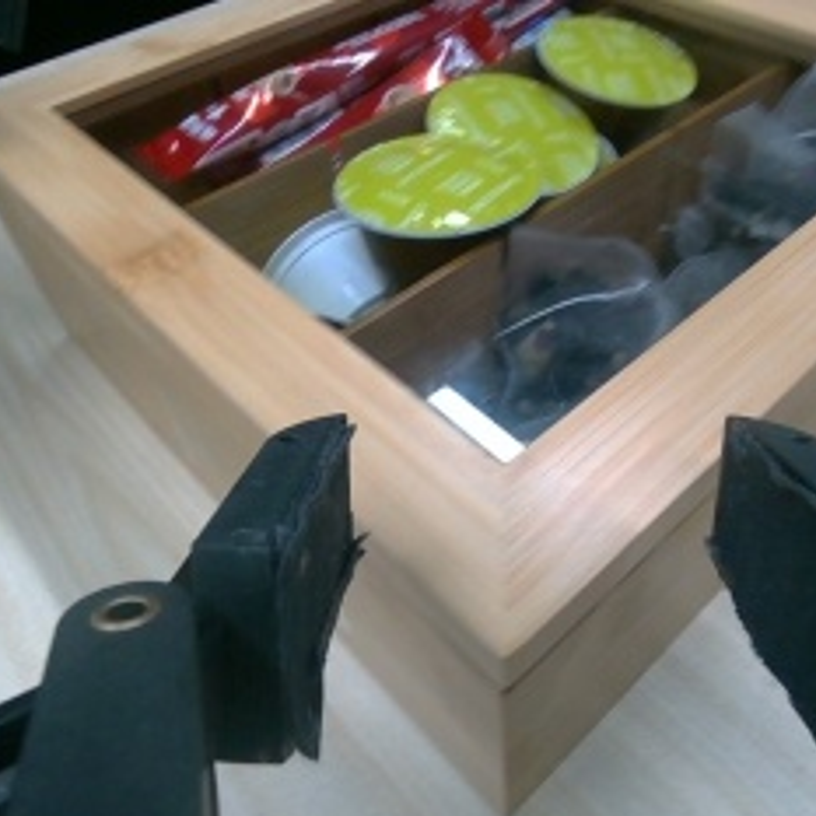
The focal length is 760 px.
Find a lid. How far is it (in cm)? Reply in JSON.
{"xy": [614, 61], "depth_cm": 24.5}
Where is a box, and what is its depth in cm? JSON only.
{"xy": [537, 576], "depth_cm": 11.1}
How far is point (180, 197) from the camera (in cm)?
22.1
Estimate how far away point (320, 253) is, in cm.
21.4
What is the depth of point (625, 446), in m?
0.126
